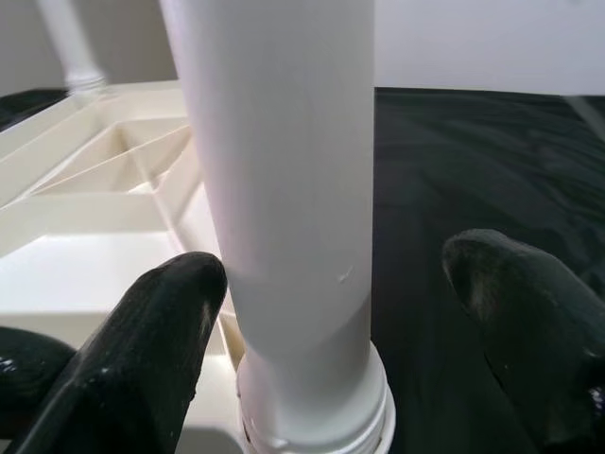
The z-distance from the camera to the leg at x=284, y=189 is 76 mm.
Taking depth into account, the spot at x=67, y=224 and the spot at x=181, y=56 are 243 mm apart.
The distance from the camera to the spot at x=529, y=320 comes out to 67 mm.
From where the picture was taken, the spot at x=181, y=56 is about 72 mm away.
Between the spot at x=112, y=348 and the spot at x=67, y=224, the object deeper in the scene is the spot at x=67, y=224.
